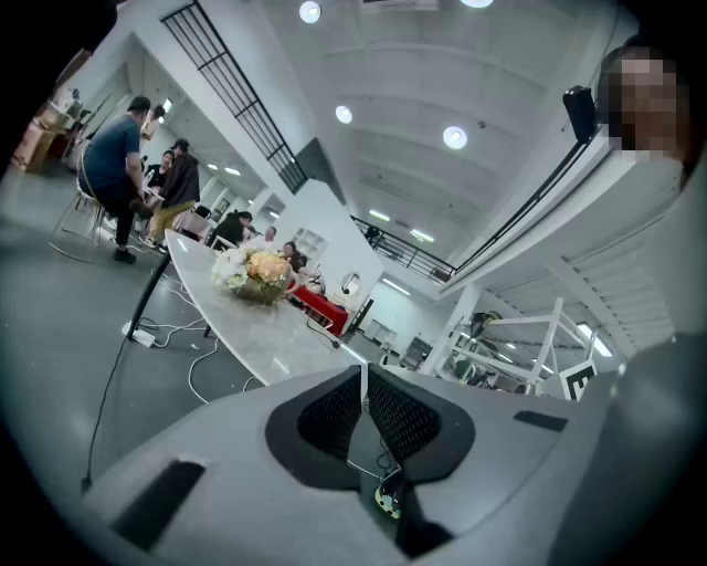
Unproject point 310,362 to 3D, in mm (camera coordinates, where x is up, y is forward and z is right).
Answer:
(-255, 501, -160)

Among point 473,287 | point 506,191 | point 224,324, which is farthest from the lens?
point 506,191

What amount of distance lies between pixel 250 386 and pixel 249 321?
960 mm

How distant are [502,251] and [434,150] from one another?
156.53 inches

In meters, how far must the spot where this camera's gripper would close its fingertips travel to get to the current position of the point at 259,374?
0.32

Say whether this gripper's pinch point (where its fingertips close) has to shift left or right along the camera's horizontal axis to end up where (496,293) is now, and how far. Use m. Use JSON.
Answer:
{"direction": "right", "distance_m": 2.836}

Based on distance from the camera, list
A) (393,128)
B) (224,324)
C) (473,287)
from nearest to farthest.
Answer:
(224,324) < (473,287) < (393,128)

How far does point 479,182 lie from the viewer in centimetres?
386.2

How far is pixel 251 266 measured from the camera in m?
0.55

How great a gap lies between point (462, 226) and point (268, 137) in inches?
287.44

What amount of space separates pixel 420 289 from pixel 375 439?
15.711 ft

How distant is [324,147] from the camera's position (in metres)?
5.03

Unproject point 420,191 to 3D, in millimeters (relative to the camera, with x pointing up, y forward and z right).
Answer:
(3513, 5751, 2293)

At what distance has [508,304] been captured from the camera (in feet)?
9.61

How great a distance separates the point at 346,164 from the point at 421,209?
12.224 feet

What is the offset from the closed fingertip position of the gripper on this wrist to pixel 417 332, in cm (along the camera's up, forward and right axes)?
(-179.9, 593.4, 214.0)

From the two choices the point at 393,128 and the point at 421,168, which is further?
the point at 421,168

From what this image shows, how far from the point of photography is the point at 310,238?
4.50 m

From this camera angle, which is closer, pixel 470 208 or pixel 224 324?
pixel 224 324

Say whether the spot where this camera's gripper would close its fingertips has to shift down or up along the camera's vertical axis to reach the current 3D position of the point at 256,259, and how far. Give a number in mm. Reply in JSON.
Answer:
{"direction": "up", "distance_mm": 143}

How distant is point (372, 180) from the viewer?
6632mm

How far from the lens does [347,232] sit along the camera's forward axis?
452.3cm

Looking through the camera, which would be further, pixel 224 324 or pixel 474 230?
pixel 474 230

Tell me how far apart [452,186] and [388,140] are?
8.434ft

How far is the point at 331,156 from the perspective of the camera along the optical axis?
549.1cm

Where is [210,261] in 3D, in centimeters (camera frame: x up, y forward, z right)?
(11.1, 67.8, -75.7)

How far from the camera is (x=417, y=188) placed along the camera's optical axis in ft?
18.66
